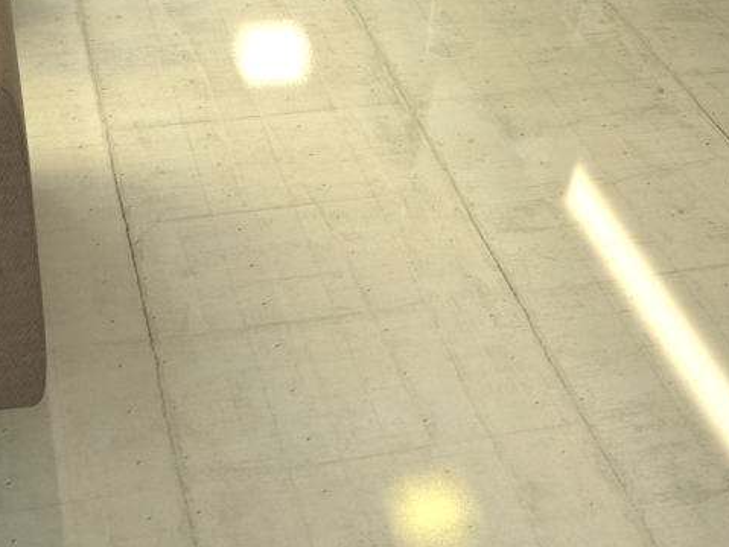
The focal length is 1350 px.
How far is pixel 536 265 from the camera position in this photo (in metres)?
2.25

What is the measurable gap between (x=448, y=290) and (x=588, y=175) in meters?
0.44

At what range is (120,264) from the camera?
86.0 inches

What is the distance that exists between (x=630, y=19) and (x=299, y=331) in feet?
4.21

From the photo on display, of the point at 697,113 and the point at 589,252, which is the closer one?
the point at 589,252

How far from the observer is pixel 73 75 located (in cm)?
263

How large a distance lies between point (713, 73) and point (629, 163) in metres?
0.42

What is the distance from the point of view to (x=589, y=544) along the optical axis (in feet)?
5.92

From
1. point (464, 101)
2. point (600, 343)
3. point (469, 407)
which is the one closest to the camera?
point (469, 407)

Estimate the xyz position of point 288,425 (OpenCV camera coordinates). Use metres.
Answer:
(-0.11, 0.21, 1.93)

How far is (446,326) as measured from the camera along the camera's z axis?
212 cm

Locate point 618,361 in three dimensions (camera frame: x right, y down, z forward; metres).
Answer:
(0.39, 0.13, 2.08)

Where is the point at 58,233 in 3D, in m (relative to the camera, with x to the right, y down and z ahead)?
(-0.51, -0.07, 2.24)

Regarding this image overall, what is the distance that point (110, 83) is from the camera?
8.57 feet

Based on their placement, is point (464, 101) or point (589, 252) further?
point (464, 101)

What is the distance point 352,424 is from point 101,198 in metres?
0.67

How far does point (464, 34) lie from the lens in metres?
2.85

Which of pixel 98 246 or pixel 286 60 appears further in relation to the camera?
pixel 286 60

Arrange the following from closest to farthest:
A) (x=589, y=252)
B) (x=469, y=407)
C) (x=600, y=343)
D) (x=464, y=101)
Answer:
(x=469, y=407) < (x=600, y=343) < (x=589, y=252) < (x=464, y=101)

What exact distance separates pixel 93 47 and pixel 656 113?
1142 millimetres

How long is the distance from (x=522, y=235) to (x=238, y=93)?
66 cm

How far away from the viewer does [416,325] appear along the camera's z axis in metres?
2.12

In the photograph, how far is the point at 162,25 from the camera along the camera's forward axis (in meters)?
2.80
